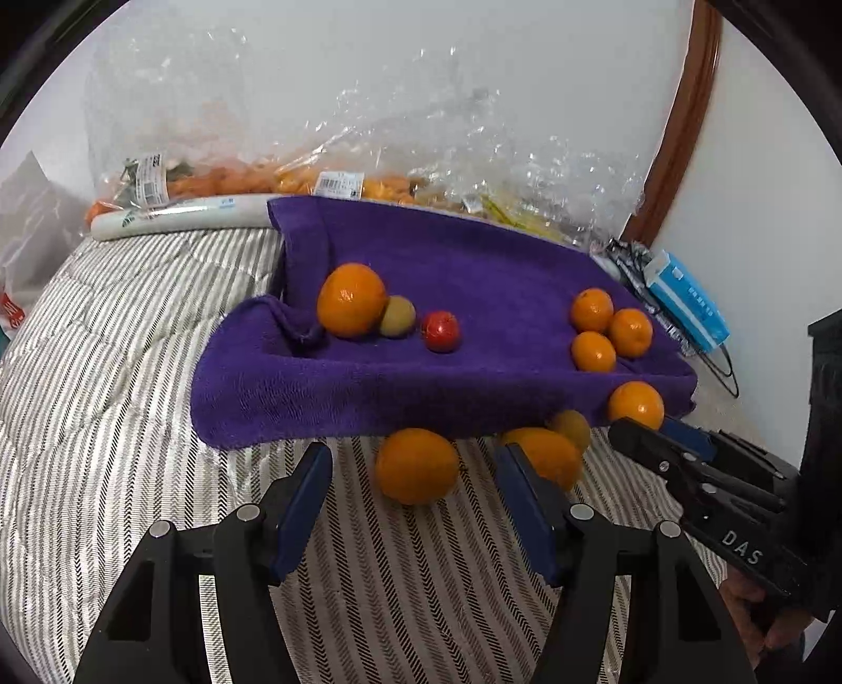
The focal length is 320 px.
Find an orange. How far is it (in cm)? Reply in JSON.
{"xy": [352, 300], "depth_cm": 16.3}
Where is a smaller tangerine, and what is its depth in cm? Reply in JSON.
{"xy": [592, 350], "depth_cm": 20.3}
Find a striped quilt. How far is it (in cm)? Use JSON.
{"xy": [396, 592], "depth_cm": 10.1}
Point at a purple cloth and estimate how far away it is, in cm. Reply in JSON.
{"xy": [270, 376], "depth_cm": 11.6}
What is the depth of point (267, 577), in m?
0.058
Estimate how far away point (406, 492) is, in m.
0.116
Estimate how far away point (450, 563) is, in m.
0.115
